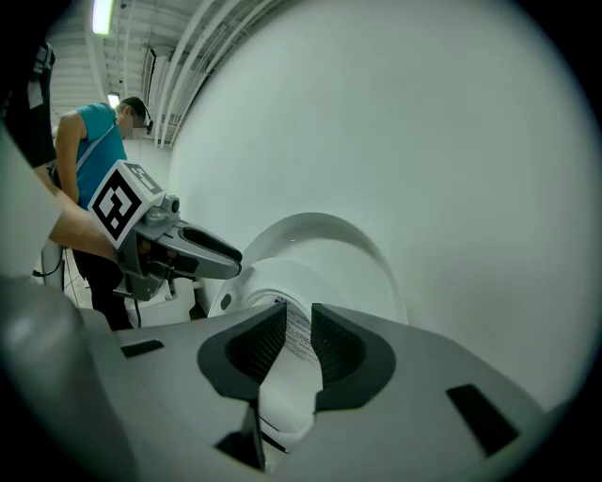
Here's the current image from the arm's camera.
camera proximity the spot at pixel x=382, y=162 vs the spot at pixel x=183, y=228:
The spot at pixel x=183, y=228
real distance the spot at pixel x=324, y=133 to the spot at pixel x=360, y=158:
114 mm
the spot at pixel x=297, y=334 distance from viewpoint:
252 mm
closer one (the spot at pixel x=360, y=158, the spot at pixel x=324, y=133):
The spot at pixel x=360, y=158
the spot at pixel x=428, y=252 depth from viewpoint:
171 mm
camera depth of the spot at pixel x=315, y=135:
294 mm
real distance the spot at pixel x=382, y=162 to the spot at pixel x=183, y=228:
334 mm
